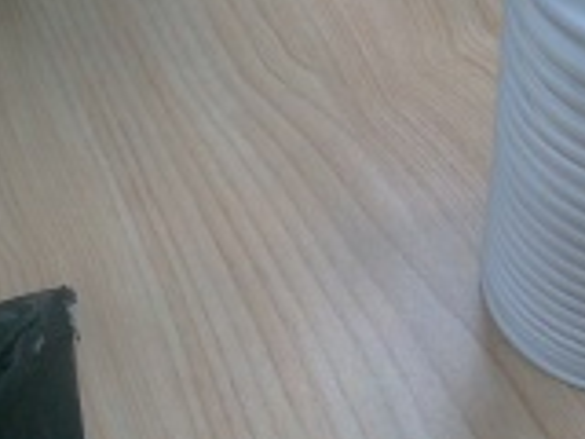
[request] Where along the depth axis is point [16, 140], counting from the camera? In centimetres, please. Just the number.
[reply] 28.1
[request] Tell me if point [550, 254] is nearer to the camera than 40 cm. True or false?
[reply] true
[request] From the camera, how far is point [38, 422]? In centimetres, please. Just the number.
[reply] 8.2
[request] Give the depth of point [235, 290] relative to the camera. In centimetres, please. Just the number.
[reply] 22.7
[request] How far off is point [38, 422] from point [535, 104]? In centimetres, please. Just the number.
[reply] 10.3
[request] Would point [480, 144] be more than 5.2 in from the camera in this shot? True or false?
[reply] true
